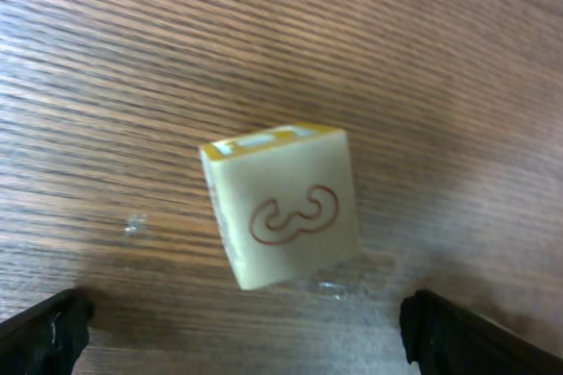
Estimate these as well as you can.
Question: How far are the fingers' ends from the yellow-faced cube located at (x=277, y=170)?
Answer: 45 mm away.

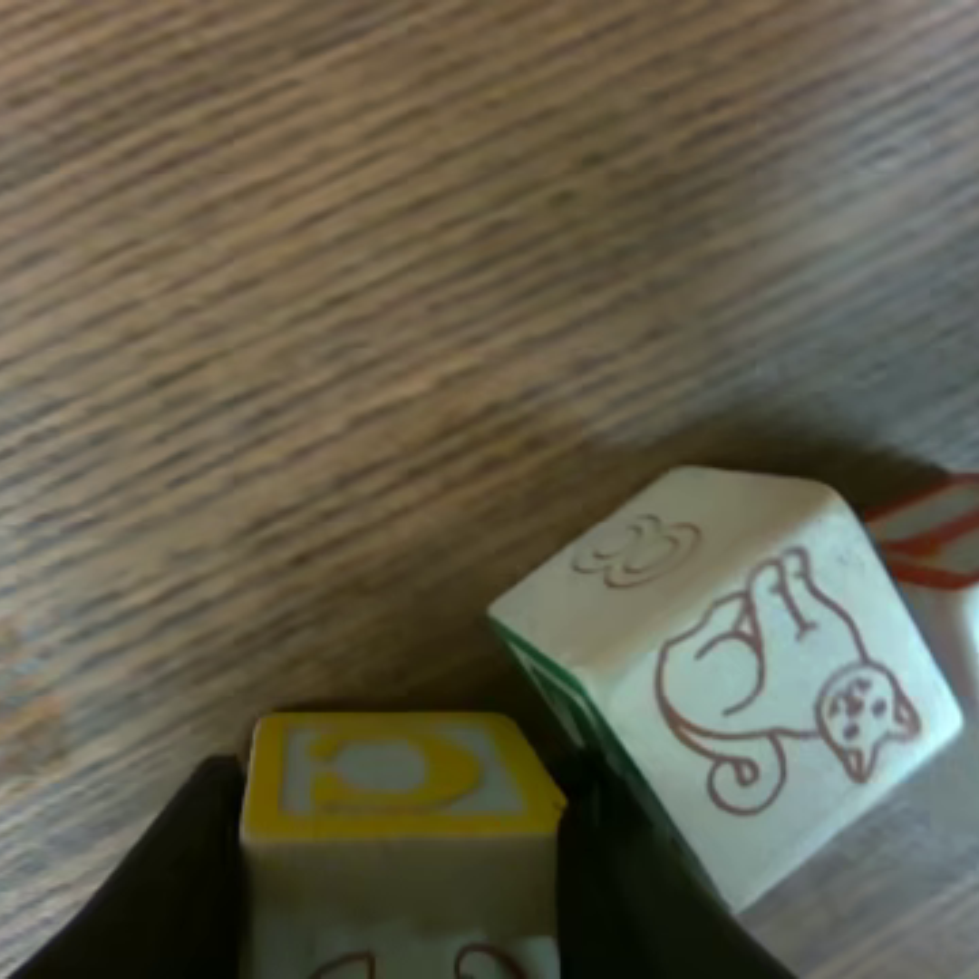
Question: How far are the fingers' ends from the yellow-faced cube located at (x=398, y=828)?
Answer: 19 mm away.

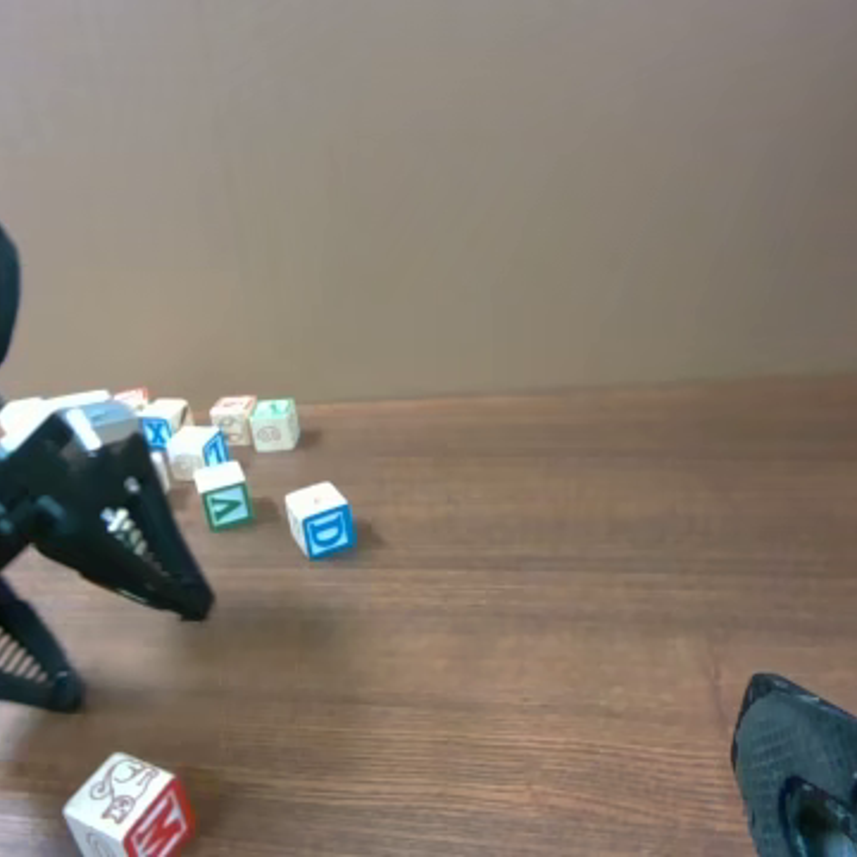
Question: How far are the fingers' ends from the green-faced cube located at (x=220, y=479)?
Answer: 413 mm away.

